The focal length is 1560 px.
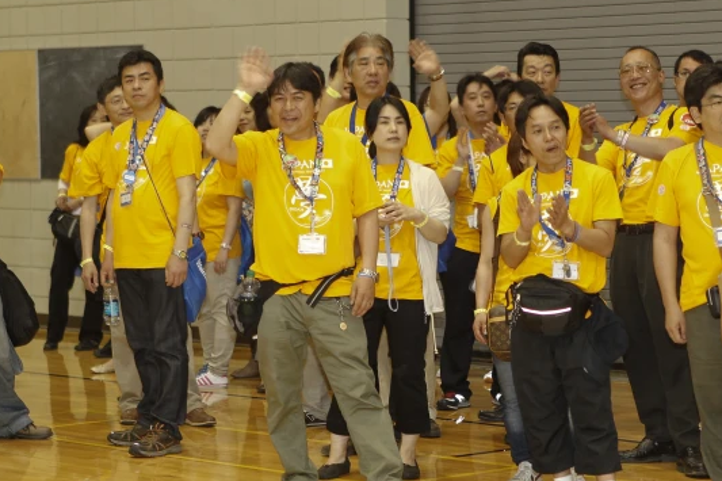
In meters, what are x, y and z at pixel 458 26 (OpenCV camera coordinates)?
(0.68, -1.50, 10.94)

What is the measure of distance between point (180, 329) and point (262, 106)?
1.84 metres

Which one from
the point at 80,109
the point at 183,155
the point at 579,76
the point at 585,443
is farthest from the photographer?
the point at 80,109

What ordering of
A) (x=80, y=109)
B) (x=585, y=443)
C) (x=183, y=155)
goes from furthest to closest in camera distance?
(x=80, y=109) > (x=183, y=155) > (x=585, y=443)

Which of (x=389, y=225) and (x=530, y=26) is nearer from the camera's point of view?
(x=389, y=225)

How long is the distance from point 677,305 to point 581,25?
489 centimetres

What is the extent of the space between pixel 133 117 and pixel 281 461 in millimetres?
2098

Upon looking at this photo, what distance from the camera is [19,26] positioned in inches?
514

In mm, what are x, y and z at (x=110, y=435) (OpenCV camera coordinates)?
(-1279, 995, 7931)

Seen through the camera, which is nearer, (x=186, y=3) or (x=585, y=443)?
(x=585, y=443)

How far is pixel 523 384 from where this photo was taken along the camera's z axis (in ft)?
19.7

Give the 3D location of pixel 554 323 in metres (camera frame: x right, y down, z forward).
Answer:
(0.72, 0.31, 5.80)

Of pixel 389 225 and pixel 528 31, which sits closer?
pixel 389 225

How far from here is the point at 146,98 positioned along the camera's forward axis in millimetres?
7439

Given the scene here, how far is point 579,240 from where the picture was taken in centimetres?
581

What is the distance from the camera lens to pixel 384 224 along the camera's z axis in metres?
6.49

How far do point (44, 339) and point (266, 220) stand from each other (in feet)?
22.2

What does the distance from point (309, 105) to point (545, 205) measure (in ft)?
3.29

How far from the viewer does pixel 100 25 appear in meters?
12.5

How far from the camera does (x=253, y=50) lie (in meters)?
6.19

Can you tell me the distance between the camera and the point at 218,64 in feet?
38.7

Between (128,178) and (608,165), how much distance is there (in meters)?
2.28

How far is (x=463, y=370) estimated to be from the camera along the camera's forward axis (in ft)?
29.4
